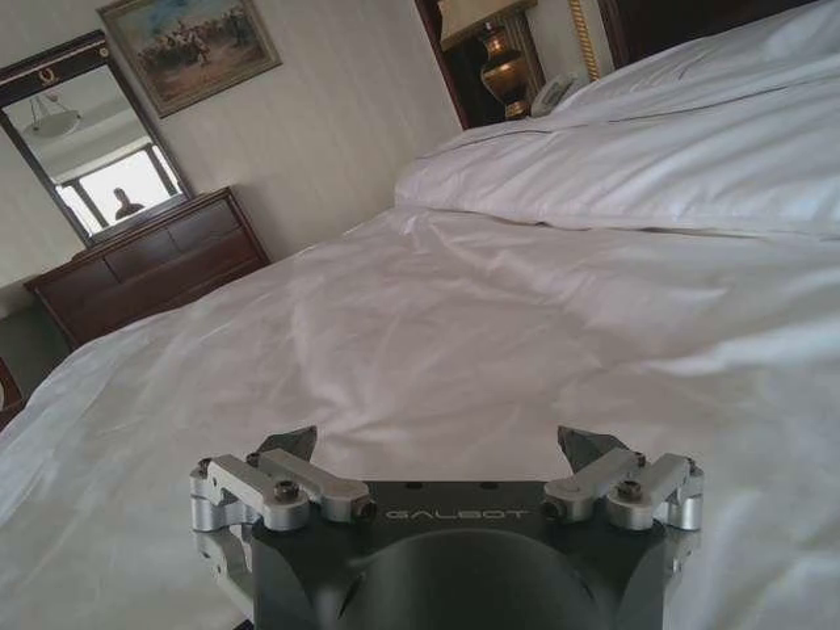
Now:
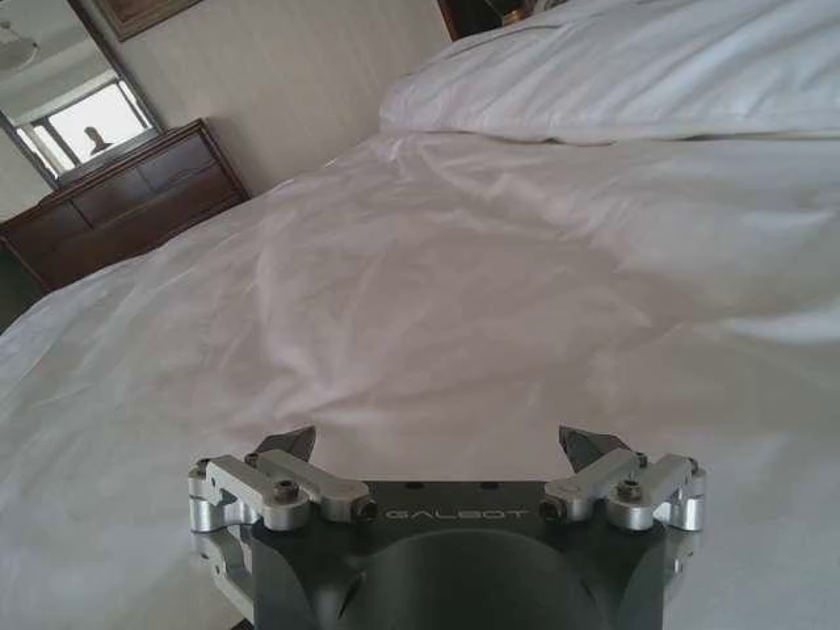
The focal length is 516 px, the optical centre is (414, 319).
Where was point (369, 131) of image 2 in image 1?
[384, 206]
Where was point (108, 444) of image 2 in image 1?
[177, 459]
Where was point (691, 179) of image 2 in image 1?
[640, 261]
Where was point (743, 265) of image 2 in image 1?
[667, 325]
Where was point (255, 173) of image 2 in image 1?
[275, 239]
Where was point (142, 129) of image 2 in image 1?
[170, 193]
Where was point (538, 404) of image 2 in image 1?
[520, 421]
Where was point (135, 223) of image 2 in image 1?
[160, 280]
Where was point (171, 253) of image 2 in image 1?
[207, 309]
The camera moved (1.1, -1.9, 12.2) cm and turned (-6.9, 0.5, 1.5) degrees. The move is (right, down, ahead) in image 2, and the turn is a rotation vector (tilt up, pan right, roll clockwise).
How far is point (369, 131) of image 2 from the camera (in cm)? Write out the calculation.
In image 1: (384, 206)
Lens distortion: small
Corrected for the turn = (384, 206) rotated by (6.9, -0.5, -1.5) degrees = (374, 140)
Shift in y = 140 − 131 = 9 px, too small to triangulate
Depth ≈ 326.0 cm
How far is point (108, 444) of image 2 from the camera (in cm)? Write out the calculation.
In image 1: (177, 459)
Lens distortion: small
Corrected for the turn = (177, 459) rotated by (6.9, -0.5, -1.5) degrees = (181, 401)
Shift in x = 181 − 108 = 73 px
Pixels from centre = 181 − 414 = -233 px
Depth = (focal length × move right − pixels from centre × move ahead) ÷ shift = (516 × 1.1 − (-233) × 12.2) ÷ 73 = (567.6 − (-2842.6)) ÷ 73 = 3410.2 ÷ 73 = 46.7 cm
